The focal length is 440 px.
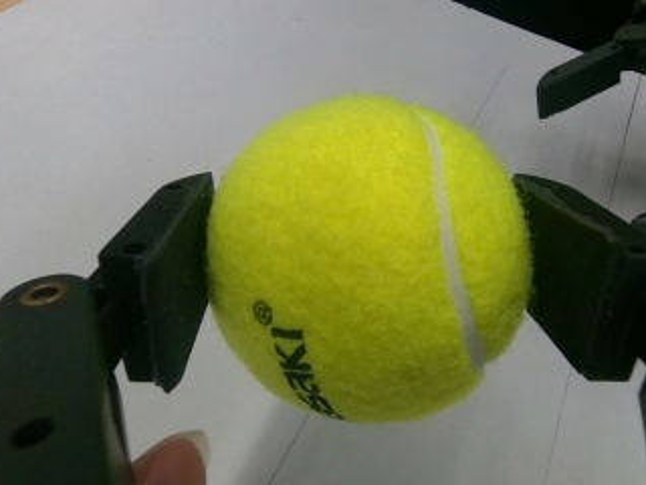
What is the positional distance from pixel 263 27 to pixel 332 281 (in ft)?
0.951

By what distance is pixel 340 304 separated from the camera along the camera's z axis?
7.5 cm

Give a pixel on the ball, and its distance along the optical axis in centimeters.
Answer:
(368, 259), 7.4 centimeters

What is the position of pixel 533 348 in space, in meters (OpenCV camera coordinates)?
(0.097, 0.049, 0.198)

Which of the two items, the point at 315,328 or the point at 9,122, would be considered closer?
the point at 315,328

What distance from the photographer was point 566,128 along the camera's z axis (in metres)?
0.293

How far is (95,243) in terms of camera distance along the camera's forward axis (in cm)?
19.9

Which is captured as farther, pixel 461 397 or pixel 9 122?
pixel 9 122

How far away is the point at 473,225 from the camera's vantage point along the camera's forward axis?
77mm

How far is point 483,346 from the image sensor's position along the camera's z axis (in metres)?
0.081

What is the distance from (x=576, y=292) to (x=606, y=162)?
0.243 meters

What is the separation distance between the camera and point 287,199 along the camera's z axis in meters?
0.078

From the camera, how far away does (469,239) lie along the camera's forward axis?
0.076 m

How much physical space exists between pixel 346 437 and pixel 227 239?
0.113 metres

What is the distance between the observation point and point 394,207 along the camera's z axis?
2.92 inches

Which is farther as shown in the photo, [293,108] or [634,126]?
[634,126]

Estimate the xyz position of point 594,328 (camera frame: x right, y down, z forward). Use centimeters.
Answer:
(5.1, 1.6, 8.0)
